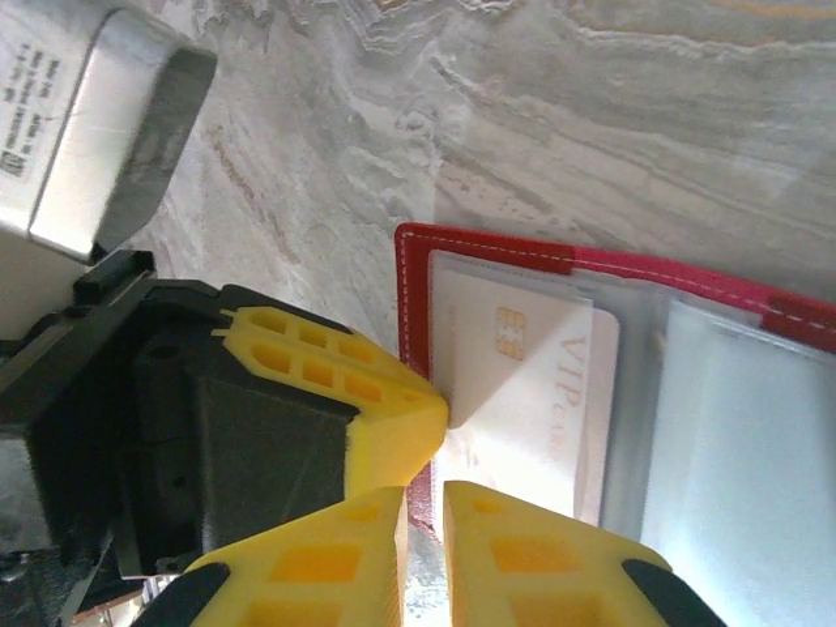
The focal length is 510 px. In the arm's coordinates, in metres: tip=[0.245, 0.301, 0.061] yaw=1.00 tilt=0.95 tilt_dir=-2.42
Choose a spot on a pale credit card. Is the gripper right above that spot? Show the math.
Pale credit card: pixel (524, 358)
Going straight down, the gripper lands at: (560, 446)
Gap right in the image ≈ -0.010 m
Gap up in the image ≈ 0.019 m
Image right, in the arm's axes = (cos(yaw), sin(yaw)) = (cos(1.00), sin(1.00)) = (0.540, 0.841)
Image up, in the arm's axes = (-sin(yaw), cos(yaw)) = (-0.841, 0.540)
Move = gap right · image right + gap up · image up = -0.010 · (0.540, 0.841) + 0.019 · (-0.841, 0.540) = (-0.021, 0.002) m
Target = tip + move = (0.245, 0.301) + (-0.021, 0.002) = (0.224, 0.303) m
Length of the move = √((-0.021)² + 0.002²) = 0.021 m
Lined up (within 0.02 m)? 0.021 ≥ 0.02, so no
